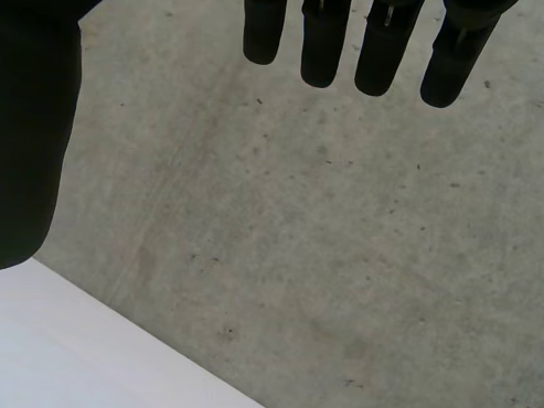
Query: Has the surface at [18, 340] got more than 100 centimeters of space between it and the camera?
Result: no
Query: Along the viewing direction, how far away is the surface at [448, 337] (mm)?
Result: 651 millimeters
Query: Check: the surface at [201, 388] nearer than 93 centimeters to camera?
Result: yes
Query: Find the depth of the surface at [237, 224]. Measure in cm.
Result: 70.5 centimeters
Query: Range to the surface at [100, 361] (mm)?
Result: 568 millimeters
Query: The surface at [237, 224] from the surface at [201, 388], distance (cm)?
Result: 25.8 centimeters
